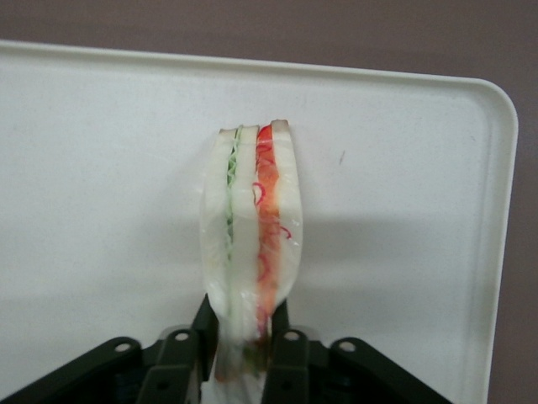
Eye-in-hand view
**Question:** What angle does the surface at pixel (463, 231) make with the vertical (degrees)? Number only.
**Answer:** 90

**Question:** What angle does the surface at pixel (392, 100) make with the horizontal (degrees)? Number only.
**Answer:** 1

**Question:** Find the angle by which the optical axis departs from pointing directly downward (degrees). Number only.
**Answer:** 6

